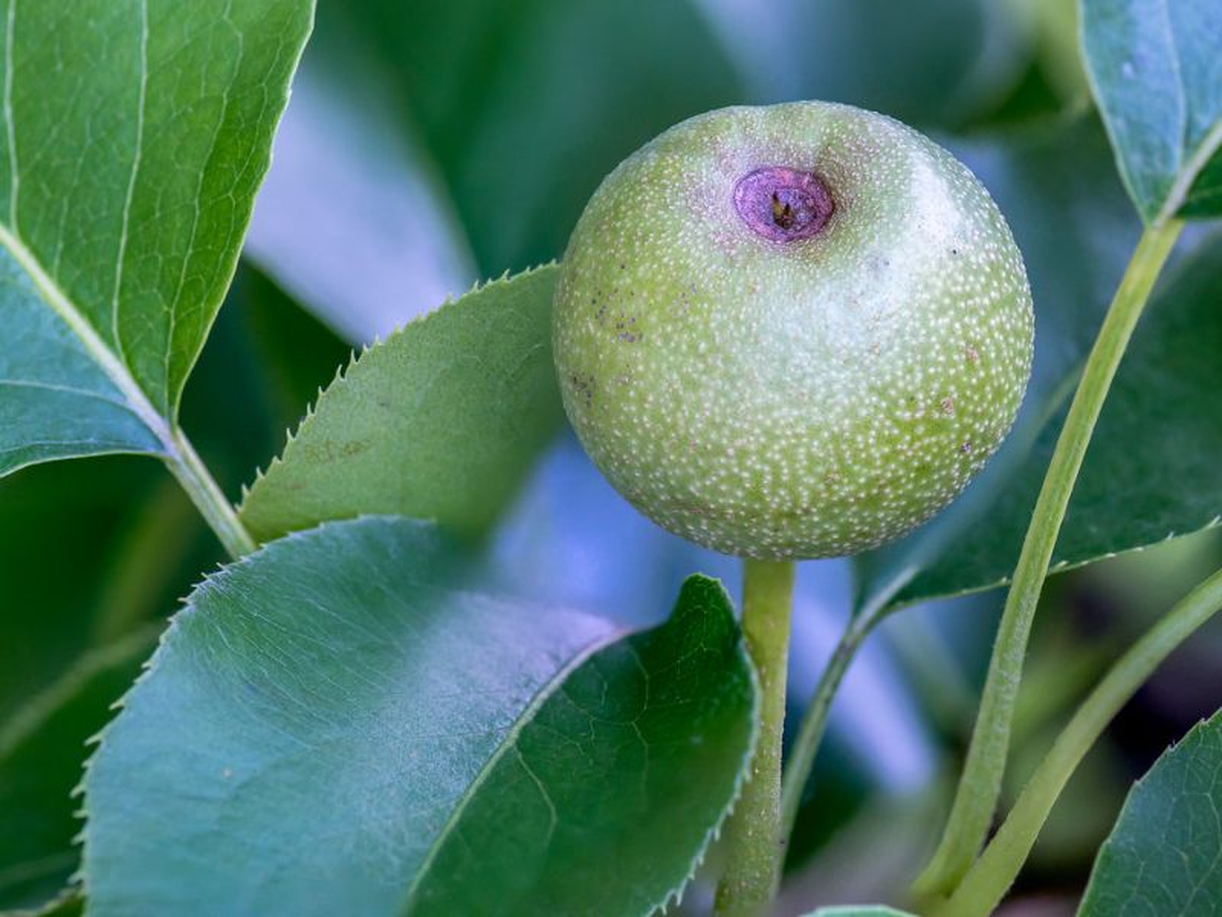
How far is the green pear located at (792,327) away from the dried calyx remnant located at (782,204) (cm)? 1cm
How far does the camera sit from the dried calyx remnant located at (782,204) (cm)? 14cm
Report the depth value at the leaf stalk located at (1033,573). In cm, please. 14cm
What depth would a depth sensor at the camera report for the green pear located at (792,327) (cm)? 13cm
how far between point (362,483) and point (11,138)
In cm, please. 3cm
